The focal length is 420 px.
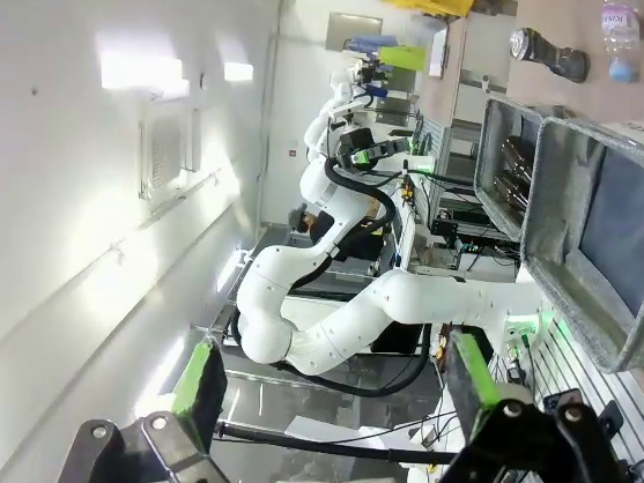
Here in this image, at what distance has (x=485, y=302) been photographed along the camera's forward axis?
910 mm

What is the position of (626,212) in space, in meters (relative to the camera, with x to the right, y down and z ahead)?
(0.385, -0.036, 0.430)

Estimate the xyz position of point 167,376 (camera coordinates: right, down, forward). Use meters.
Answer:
(-1.325, 1.154, 3.288)

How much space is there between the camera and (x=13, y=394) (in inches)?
62.35

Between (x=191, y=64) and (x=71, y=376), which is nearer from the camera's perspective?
(x=71, y=376)

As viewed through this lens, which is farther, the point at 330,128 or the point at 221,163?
the point at 221,163

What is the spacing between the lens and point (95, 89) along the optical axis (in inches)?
81.00

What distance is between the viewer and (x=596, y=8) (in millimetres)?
490

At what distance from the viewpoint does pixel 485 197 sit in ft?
2.766

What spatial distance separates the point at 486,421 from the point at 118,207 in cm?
274.1

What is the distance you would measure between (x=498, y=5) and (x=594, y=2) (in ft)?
6.397

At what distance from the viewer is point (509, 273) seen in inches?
97.00

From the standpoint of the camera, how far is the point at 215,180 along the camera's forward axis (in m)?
3.989

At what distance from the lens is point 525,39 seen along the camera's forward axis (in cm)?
52.5

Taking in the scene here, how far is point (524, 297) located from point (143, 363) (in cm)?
283.9

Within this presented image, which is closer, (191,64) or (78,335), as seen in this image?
(78,335)

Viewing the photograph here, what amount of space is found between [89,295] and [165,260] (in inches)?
37.04

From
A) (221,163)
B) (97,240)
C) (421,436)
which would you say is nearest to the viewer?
(421,436)

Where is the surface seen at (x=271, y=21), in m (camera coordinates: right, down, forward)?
(-0.668, -2.874, 4.918)

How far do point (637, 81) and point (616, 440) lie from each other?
1.825ft

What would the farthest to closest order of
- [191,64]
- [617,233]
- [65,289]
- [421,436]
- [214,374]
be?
[191,64], [65,289], [421,436], [617,233], [214,374]

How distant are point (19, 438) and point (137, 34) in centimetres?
252.5

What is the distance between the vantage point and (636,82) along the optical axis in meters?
0.410
